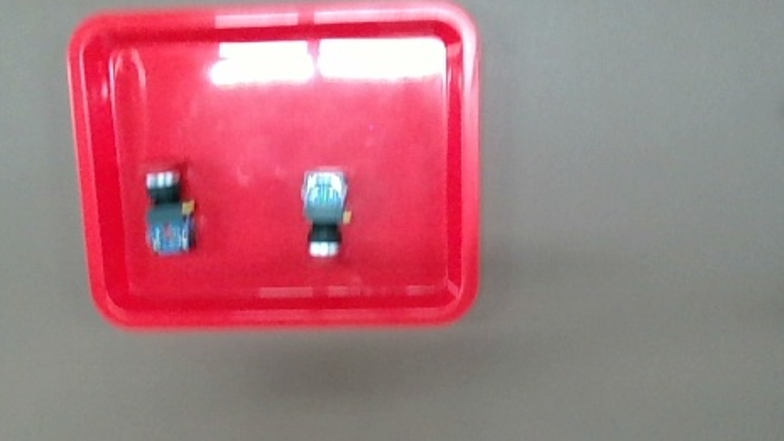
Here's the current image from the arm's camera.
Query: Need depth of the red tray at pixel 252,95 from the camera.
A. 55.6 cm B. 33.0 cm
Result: A
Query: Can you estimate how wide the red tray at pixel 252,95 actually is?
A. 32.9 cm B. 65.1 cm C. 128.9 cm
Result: A
